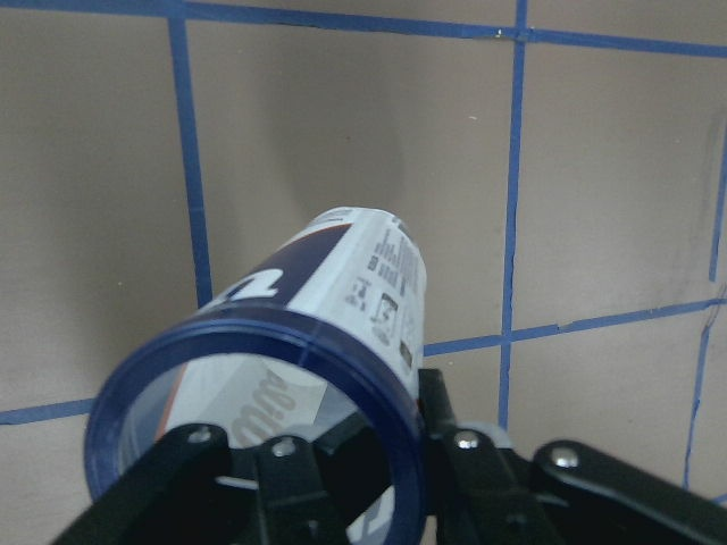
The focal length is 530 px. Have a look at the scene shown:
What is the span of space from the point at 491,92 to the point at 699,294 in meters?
0.32

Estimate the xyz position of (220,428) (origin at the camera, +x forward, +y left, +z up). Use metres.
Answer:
(0.113, 0.032, -0.034)

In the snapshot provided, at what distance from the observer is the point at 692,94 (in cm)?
47.3

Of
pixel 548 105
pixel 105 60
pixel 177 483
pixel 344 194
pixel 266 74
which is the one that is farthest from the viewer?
pixel 548 105

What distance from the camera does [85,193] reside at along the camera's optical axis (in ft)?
1.03

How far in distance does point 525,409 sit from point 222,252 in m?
0.30

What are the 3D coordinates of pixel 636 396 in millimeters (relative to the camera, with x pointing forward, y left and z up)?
(528, -263, -126)

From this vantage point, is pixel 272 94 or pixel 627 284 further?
pixel 627 284

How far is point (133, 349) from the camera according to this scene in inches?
13.49

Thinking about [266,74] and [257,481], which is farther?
[266,74]

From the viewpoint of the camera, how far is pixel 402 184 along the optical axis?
38.8cm

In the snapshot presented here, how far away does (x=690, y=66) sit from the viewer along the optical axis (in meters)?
0.47

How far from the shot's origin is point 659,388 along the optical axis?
53.8cm

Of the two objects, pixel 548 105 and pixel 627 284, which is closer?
pixel 548 105

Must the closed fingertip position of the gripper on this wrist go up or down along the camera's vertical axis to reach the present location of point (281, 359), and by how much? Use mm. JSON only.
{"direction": "up", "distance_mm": 19}

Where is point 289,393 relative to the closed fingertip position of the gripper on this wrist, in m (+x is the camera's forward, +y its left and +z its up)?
(0.037, 0.042, -0.007)

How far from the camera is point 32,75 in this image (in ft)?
0.96

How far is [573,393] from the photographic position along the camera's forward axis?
495 millimetres

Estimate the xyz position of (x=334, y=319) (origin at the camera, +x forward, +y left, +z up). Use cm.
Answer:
(12.6, 0.9, -1.2)

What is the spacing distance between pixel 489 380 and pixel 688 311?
23.6 cm

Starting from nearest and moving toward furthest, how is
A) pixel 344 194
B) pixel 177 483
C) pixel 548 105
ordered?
pixel 177 483 < pixel 344 194 < pixel 548 105

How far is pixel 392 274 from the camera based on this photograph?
0.573 feet

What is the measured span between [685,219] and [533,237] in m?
0.17

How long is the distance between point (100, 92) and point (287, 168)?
0.12 m

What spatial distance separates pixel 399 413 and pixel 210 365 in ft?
0.26

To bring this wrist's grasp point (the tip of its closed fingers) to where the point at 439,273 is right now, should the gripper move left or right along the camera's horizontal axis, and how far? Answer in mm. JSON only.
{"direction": "right", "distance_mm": 40}

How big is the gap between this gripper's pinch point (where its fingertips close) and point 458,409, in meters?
0.30
